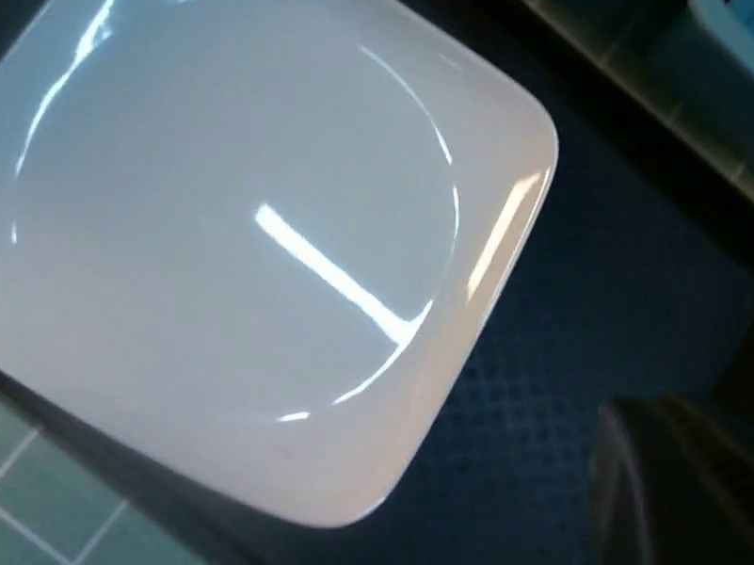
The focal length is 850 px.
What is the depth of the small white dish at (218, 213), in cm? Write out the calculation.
Actual span ≈ 24.3 cm
Edge pixels: (3, 59), (467, 354)
Apparent span = √((467 - 3)² + (354 - 59)²) = 550 px
Depth = focal length · actual span / apparent span = 850 · 24.3 / 550 = 37.6 cm
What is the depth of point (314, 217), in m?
0.40
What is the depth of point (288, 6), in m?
0.41
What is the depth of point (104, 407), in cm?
36.3
